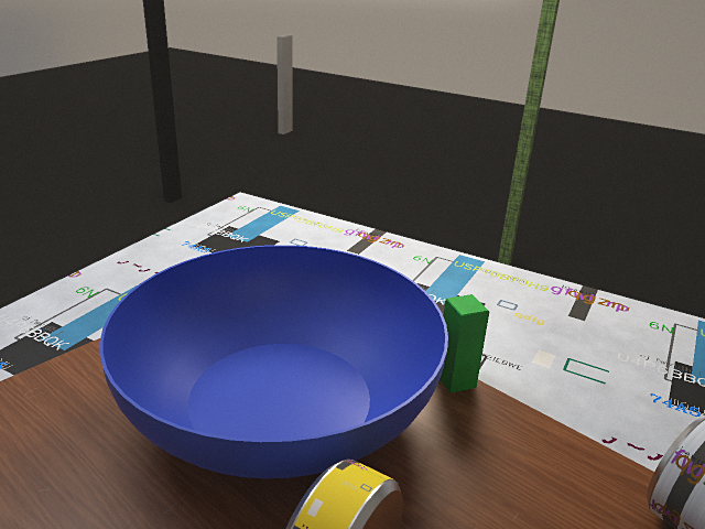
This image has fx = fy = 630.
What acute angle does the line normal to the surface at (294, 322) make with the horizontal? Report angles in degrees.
about 54 deg

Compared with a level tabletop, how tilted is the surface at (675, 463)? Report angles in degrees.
about 54 deg

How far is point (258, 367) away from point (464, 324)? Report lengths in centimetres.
about 17 cm

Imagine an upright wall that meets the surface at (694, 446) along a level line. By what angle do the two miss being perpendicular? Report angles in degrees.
about 30 deg

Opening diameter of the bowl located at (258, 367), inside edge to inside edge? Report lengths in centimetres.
about 24 cm

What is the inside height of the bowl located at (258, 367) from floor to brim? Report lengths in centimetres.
about 7 cm

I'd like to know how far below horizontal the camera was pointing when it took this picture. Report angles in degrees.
about 28 deg

